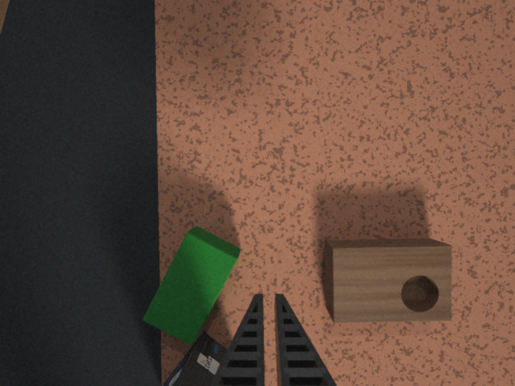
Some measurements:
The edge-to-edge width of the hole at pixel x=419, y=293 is 2.5 centimetres.
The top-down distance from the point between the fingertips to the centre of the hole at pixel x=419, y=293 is 10.5 centimetres.
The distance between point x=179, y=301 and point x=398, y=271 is 15.0 centimetres.
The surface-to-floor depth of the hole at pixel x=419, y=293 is 1.1 centimetres.
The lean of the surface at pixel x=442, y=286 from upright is 90 degrees.
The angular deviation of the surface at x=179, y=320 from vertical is 90 degrees.
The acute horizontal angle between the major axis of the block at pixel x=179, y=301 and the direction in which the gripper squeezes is 62 degrees.
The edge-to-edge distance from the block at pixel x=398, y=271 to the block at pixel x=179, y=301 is 6.4 centimetres.
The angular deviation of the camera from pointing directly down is 3 degrees.
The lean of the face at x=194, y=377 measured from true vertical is 0 degrees.
